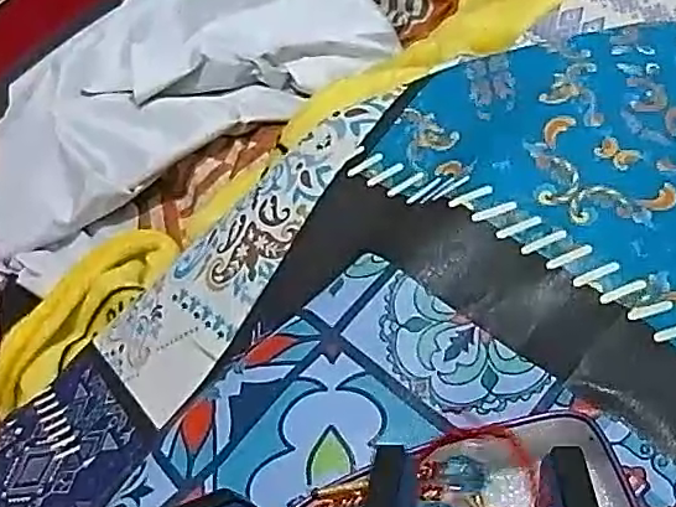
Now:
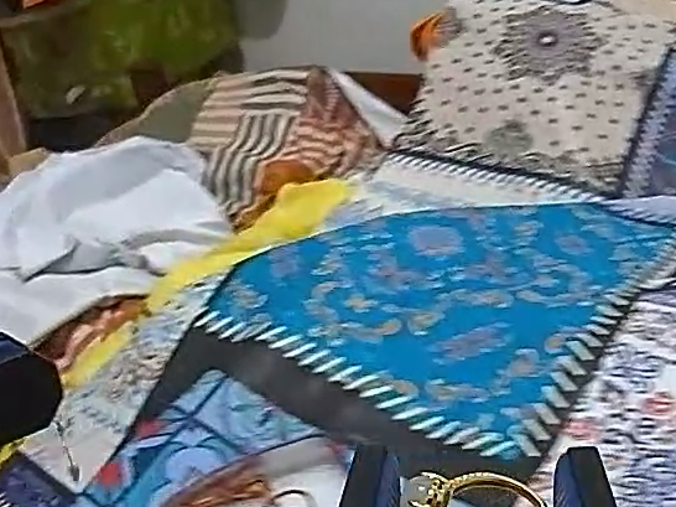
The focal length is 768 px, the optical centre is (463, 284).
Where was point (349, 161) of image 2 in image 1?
out of view
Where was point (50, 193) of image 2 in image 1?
[177, 5]
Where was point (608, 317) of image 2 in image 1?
out of view
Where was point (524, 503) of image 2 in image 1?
out of view
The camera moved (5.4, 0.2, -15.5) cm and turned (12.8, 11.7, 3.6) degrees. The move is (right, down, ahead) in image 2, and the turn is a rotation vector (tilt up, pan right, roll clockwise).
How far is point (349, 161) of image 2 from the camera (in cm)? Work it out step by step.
In image 1: out of view, so can't triangulate
Estimated depth ≈ 108.0 cm
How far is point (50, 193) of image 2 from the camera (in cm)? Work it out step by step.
In image 1: (177, 5)
Lens distortion: too large to triangulate
Estimated depth ≈ 85.2 cm
